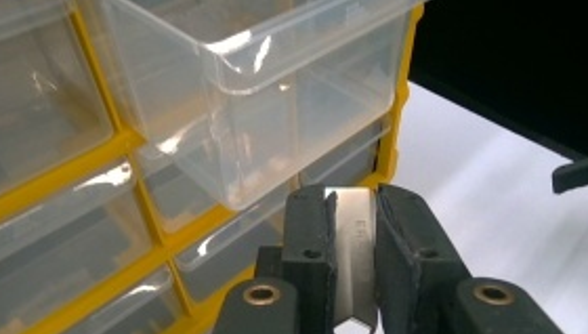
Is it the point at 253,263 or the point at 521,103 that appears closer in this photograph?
the point at 253,263

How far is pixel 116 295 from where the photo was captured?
0.285m

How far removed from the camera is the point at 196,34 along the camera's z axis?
0.711ft

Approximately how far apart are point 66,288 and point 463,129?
483 millimetres

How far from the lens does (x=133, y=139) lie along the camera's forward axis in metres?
0.243

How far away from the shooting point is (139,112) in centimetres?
21.3

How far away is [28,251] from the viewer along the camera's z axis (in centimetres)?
23.1

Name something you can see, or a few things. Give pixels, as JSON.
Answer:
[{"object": "pulled-out clear drawer", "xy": [280, 61]}]

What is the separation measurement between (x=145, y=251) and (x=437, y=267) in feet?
0.835

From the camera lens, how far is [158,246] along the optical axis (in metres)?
0.299

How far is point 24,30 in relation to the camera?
17.0cm

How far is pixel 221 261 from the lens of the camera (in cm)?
36.6

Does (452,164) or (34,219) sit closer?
(34,219)

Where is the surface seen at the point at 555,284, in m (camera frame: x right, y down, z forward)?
(0.243, 0.109, 0.408)

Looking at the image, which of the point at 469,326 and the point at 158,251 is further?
the point at 158,251

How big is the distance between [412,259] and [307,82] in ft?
0.400

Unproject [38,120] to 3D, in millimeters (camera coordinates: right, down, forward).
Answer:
(-112, -20, 204)

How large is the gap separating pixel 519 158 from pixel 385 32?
15.65 inches
